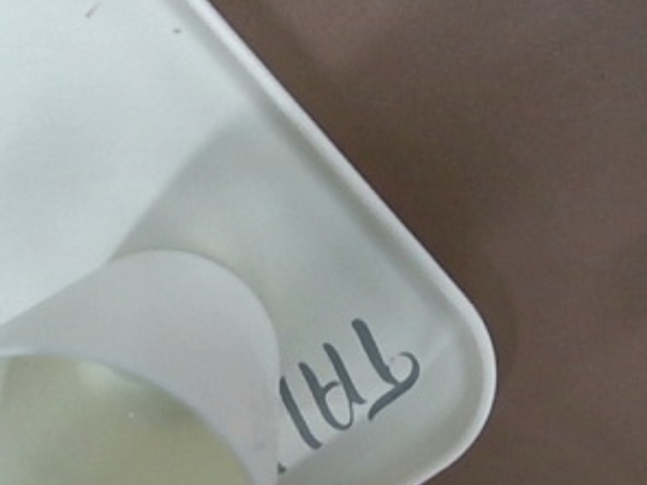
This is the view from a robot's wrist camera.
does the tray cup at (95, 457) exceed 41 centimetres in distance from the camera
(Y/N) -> N.
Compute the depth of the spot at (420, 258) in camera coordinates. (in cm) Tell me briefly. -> Seen from the camera, the spot at (420, 258) lies at a depth of 20.9 centimetres.
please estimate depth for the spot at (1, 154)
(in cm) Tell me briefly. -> The estimated depth of the spot at (1, 154) from the camera is 21.3 centimetres.
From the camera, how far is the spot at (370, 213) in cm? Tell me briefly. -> Measured from the camera, the spot at (370, 213) is 20.9 centimetres away.
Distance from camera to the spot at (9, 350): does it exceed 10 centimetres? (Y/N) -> Y.
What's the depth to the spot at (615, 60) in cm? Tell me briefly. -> The z-distance from the camera to the spot at (615, 60) is 19.8 centimetres.
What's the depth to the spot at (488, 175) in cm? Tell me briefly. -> Measured from the camera, the spot at (488, 175) is 20.9 centimetres away.
